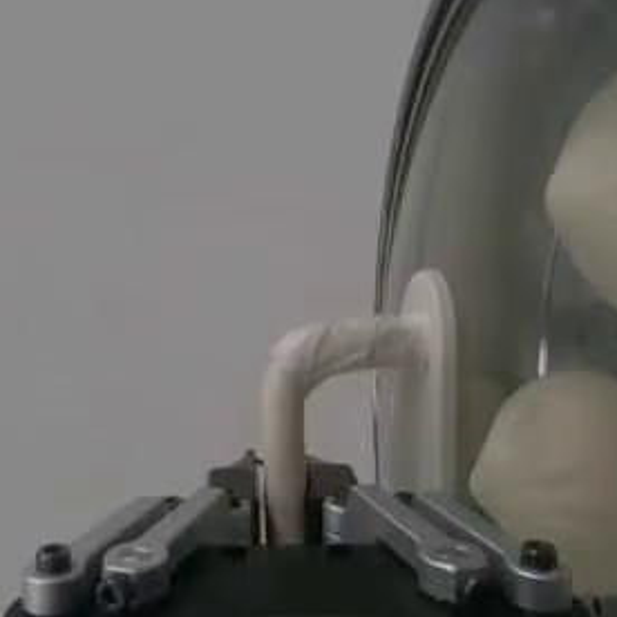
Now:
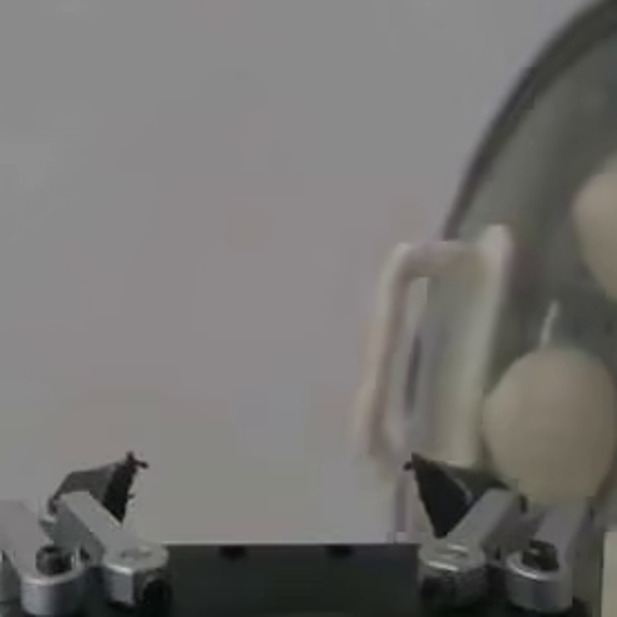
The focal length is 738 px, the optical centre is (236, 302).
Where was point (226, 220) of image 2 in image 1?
[102, 268]
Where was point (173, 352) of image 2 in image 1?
[82, 445]
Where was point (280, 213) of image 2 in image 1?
[164, 240]
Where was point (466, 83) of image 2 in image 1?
[347, 15]
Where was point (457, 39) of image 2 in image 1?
out of view
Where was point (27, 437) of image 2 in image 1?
out of view
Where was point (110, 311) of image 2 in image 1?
out of view
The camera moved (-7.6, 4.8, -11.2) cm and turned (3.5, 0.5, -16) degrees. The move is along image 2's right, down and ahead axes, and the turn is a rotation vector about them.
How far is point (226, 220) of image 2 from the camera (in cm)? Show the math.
Same point in image 1: (102, 268)
Lens distortion: small
Without the rotation = (102, 268) rotated by (-3.5, -0.5, 16) degrees = (104, 276)
Parallax in x = 104 - 226 = -122 px
Pixels from centre = 104 - 236 = -132 px
Depth = (focal length × move right - pixels from centre × move ahead) / parallax = (738 × (-7.6) - (-132) × (-11.2)) / (-122) = (-5608.8 - 1478.4) / (-122) = -7087.2 / (-122) = 58.1 cm
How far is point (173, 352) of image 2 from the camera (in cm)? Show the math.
Same point in image 1: (82, 445)
Lens distortion: small
Without the rotation = (82, 445) rotated by (-3.5, -0.5, 16) degrees = (33, 442)
Parallax in x = 33 - 173 = -140 px
Pixels from centre = 33 - 236 = -203 px
Depth = (focal length × move right - pixels from centre × move ahead) / parallax = (738 × (-7.6) - (-203) × (-11.2)) / (-140) = (-5608.8 - 2273.6) / (-140) = -7882.4 / (-140) = 56.3 cm
